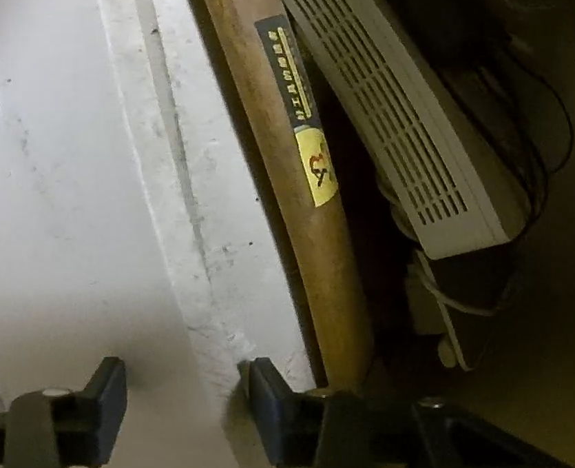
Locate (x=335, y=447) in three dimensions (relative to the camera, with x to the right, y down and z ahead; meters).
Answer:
(0.009, 0.033, 0.076)

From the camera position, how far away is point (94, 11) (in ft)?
0.416

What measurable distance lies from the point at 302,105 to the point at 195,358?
0.273 feet

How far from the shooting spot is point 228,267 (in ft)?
0.526

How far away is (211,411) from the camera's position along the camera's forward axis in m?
0.149

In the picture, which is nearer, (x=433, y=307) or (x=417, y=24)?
(x=417, y=24)

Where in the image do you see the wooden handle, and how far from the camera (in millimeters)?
(256,72), 148 millimeters

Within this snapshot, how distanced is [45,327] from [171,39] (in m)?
0.115

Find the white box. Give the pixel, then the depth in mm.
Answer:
(386, 105), 178 mm

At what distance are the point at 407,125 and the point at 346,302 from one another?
0.067 metres

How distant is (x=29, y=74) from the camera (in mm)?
144

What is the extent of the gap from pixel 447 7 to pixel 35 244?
17.4cm

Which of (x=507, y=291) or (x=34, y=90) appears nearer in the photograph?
(x=34, y=90)

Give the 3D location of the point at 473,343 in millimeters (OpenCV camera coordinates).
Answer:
(84, 47, 213)

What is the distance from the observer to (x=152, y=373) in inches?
6.04

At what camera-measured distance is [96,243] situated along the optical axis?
5.90 inches

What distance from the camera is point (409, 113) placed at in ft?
0.568

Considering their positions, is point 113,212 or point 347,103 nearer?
point 113,212

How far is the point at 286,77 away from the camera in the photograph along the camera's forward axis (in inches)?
5.97
